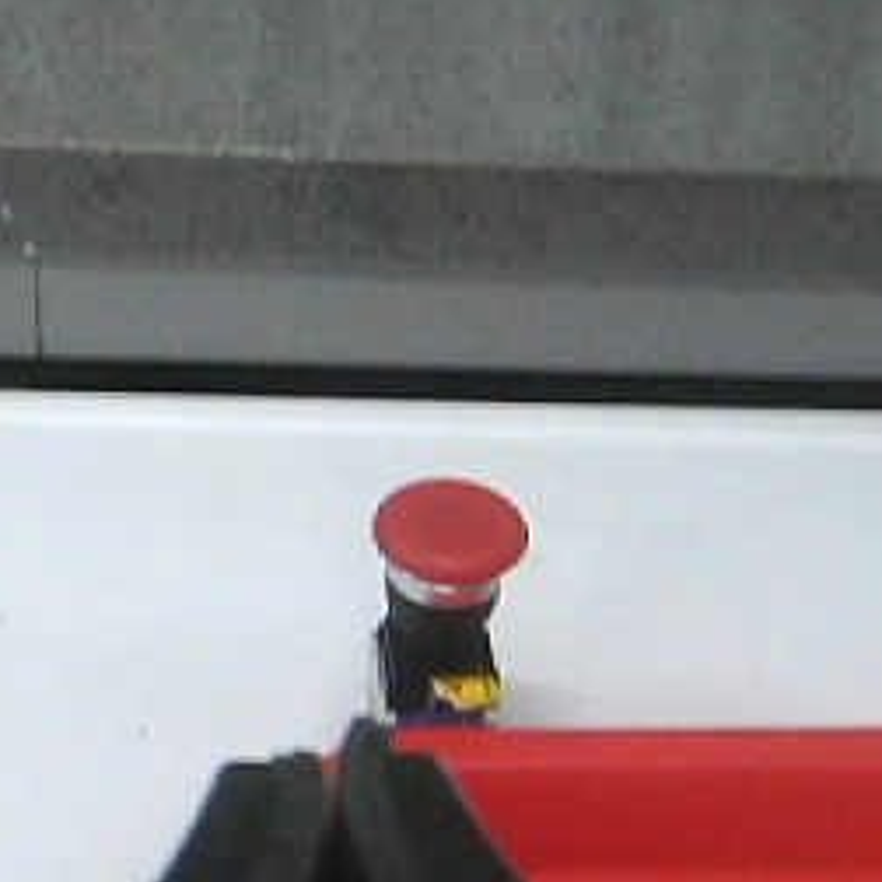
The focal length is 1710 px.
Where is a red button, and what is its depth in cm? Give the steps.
Pixel: (442, 530)
Edge pixels: (376, 532), (526, 532)
Size in pixels = 526 - 376 = 150 px
Actual size ≈ 3.7 cm
Depth = focal length · actual size / size in pixels = 1710 · 3.7 / 150 = 42.2 cm
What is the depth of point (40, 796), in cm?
44.3
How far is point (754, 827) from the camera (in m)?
0.426
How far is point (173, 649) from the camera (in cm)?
49.0
